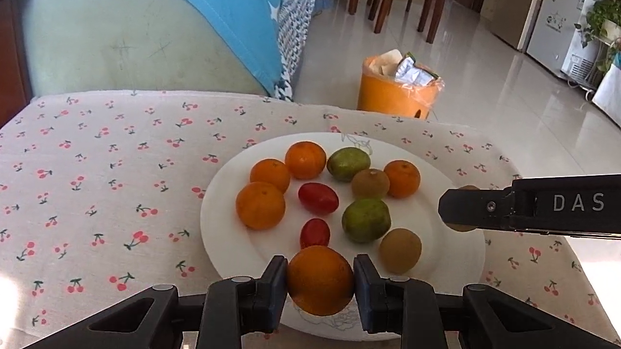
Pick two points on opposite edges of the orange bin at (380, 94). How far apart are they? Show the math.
Physical size ≈ 18.3 cm
Edge pixels: (360, 82), (438, 93)
Size in pixels = √((438 − 360)² + (93 − 82)²) = 79 px
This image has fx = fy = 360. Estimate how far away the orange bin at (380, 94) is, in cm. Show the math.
Depth = focal length × physical size / size in pixels = 360 × 18.3 / 79 = 83.4 cm
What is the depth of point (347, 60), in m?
1.567
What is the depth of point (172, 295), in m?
0.089
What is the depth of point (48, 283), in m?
0.173
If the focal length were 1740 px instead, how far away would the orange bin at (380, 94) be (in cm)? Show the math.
Depth = focal length × physical size / size in pixels = 1740 × 18.3 / 79 = 403.1 cm
